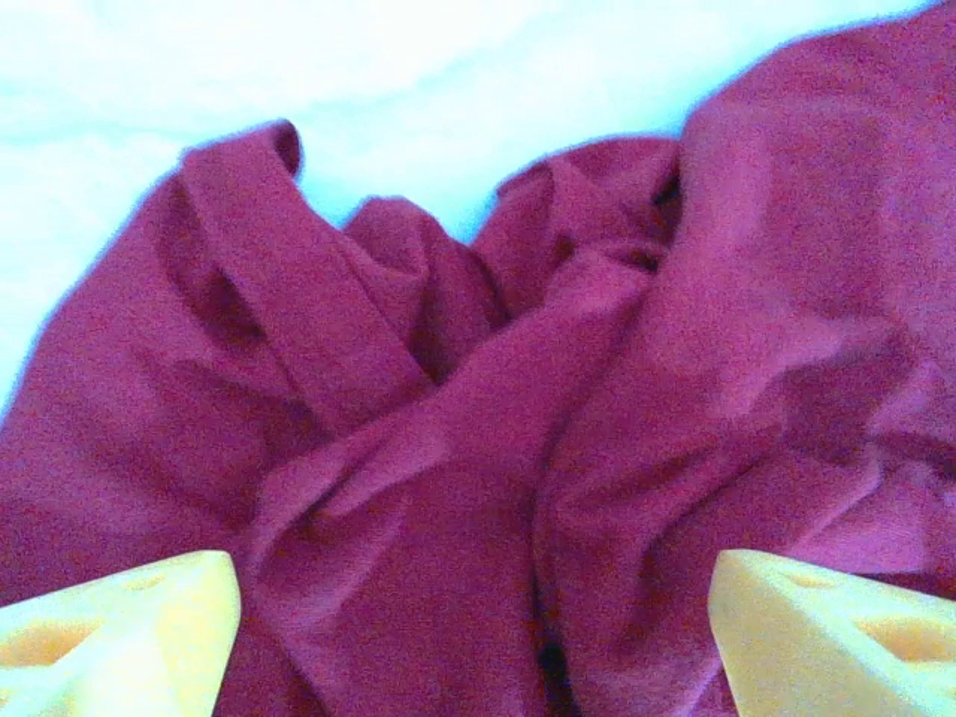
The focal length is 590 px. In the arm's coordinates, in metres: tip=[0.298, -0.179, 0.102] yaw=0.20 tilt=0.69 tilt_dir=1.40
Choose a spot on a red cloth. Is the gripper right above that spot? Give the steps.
Red cloth: pixel (463, 459)
Spot straight below the gripper: (420, 548)
Offset right in the image ~ 0.008 m
Offset up in the image ~ 0.020 m
Image right, in the arm's axes = (cos(yaw), sin(yaw)) = (cos(0.20), sin(0.20)) = (0.980, 0.199)
Image up, in the arm's axes = (-sin(yaw), cos(yaw)) = (-0.199, 0.980)
Move = offset right * image right + offset up * image up = 0.008 * (0.980, 0.199) + 0.020 * (-0.199, 0.980) = (0.004, 0.021) m
Target = tip + move = (0.298, -0.179) + (0.004, 0.021) = (0.302, -0.158) m
Distance to move = sqrt(0.004**2 + 0.021**2) = 0.021 m
Lined up (within 0.02 m)? 0.021 >= 0.02, so no
